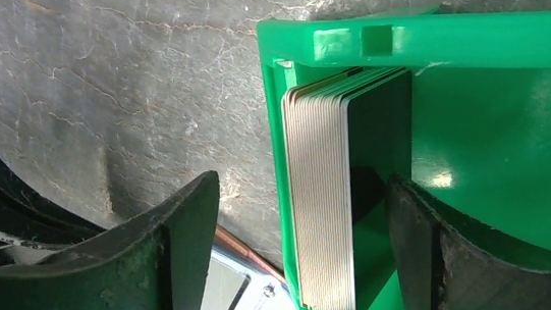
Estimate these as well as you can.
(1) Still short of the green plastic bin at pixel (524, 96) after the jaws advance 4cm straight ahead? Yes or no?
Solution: no
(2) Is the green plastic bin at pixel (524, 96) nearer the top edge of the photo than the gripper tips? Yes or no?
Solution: yes
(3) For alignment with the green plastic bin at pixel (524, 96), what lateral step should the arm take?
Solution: 0.084m to the right
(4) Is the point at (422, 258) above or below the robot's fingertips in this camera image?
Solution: below
